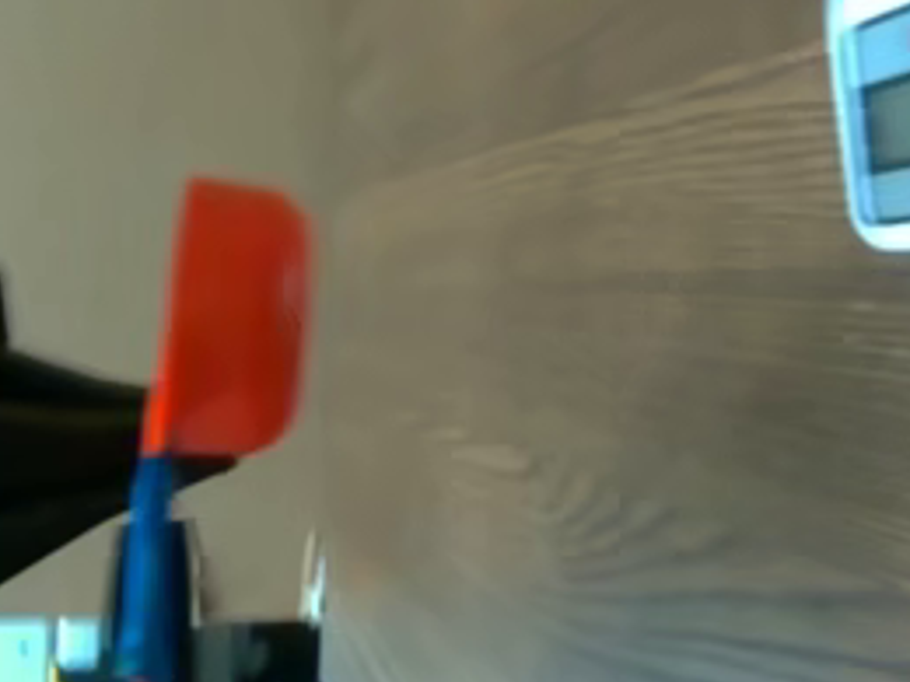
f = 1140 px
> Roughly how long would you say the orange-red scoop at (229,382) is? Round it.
about 2in
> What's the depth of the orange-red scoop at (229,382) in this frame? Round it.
about 9in
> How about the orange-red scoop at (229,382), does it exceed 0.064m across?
no
